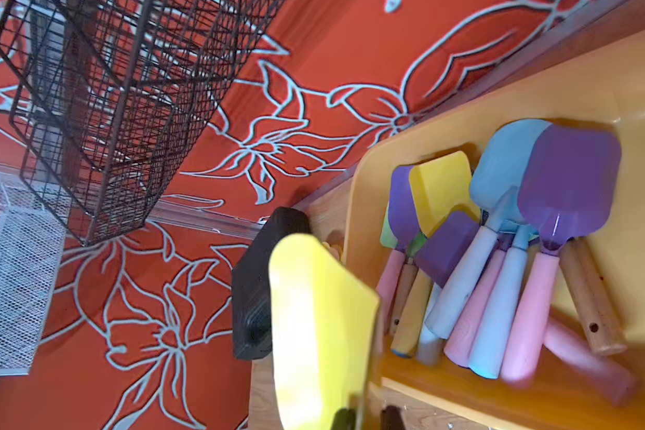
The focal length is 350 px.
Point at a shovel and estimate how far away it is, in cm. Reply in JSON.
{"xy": [567, 185], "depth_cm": 27.2}
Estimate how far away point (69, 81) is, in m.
0.392
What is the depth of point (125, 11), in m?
0.337
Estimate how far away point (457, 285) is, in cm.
32.1
